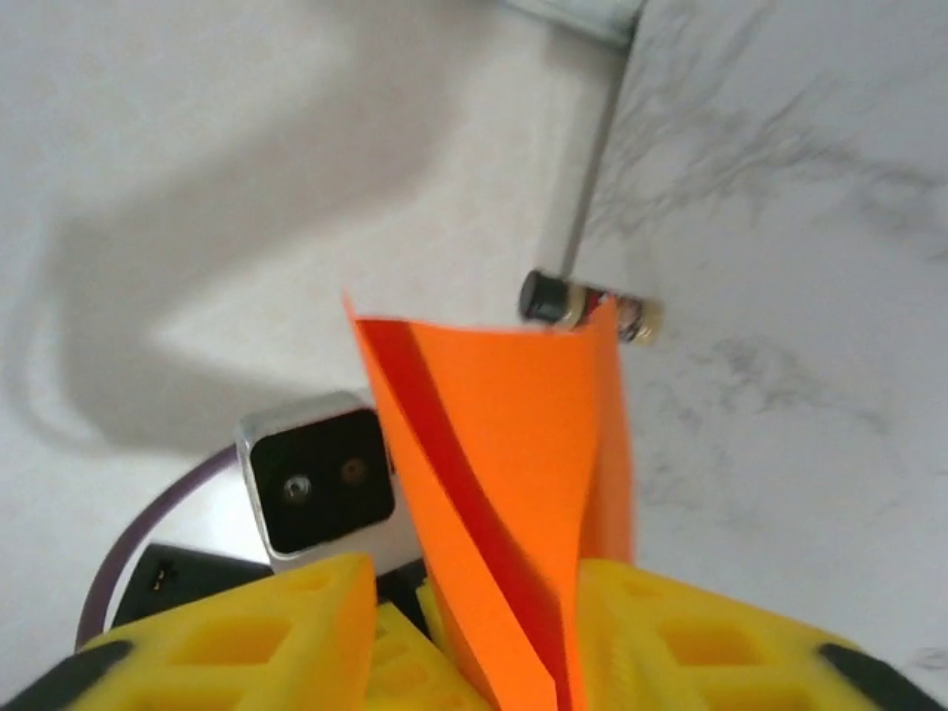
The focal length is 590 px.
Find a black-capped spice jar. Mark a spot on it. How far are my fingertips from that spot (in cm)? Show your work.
Where the fingertips would meet: at (477, 585), depth ≈ 9.3 cm
Black-capped spice jar: at (551, 299), depth ≈ 43.2 cm
Forward = object depth - fingertip depth = 43.2 - 9.3 = 33.9 cm
Right of the fingertips ≈ 5.7 cm
Down from the fingertips ≈ -8.1 cm
Total distance = sqrt(forward^2 + right^2 + down^2) = sqrt(33.9^2 + 5.7^2 + (-8.1)^2) = 35.3 cm
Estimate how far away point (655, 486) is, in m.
0.412
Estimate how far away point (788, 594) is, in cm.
28.6
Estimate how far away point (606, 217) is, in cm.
59.1
